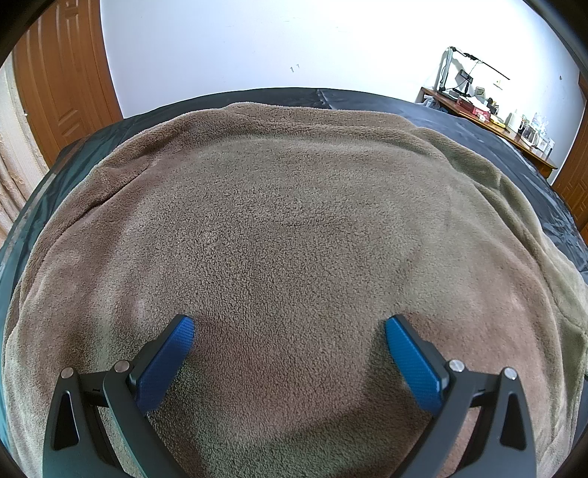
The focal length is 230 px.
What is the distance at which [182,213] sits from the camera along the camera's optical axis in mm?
135

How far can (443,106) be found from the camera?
1.040 m

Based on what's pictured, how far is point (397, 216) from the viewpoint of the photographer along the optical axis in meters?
0.137

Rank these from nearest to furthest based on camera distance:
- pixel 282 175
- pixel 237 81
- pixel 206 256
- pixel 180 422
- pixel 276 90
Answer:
1. pixel 180 422
2. pixel 206 256
3. pixel 282 175
4. pixel 276 90
5. pixel 237 81

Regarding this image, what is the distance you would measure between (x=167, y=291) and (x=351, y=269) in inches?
3.95

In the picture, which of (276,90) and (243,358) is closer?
(243,358)

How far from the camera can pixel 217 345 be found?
94 millimetres

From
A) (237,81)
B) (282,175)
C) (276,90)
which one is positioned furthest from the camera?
(237,81)

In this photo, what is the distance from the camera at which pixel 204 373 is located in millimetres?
85

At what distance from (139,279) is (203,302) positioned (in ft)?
0.151

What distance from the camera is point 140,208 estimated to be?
13.8cm

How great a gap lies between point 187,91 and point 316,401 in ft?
5.360

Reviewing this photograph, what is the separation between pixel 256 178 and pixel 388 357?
0.444 ft

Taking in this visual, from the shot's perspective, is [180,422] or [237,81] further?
[237,81]

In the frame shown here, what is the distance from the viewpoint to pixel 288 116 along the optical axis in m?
0.195

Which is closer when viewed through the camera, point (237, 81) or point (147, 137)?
point (147, 137)

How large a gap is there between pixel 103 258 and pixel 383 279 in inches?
6.95

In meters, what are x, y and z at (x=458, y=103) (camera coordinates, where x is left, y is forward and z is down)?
(-1.075, 1.004, -0.902)

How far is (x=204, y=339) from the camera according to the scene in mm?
95

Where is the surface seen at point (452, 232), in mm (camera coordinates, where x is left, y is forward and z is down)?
(-111, 132, -6)

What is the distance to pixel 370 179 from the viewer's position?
0.156 m

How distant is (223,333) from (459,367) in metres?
0.102

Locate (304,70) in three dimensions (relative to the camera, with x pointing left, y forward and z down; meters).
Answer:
(-0.064, 1.107, -1.024)
